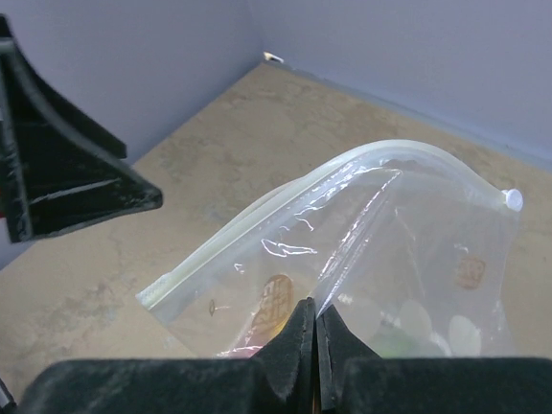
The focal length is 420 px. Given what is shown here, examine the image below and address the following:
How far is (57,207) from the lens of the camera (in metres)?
0.25

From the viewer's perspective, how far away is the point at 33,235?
9.58 inches

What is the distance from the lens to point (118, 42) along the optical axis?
0.73m

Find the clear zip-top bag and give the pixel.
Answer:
[404,243]

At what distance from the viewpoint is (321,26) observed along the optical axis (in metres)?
0.77

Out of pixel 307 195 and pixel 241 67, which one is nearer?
pixel 307 195

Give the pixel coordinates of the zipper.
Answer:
[281, 202]

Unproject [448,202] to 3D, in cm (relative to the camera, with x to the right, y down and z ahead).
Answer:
(10.3, -0.3, 23.8)

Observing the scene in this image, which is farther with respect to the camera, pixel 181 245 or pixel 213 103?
pixel 213 103

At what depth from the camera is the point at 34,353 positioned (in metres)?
0.61

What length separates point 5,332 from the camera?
64.7 cm

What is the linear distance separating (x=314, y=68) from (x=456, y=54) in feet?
1.05

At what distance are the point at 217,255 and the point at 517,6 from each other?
530mm

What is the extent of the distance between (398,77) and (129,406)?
2.484 ft

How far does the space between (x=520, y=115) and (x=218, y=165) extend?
49.7cm

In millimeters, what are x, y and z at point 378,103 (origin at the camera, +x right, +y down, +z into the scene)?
(188, -191, 753)

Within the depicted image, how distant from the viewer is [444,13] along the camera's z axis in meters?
0.57

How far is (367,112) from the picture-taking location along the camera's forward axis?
0.74m
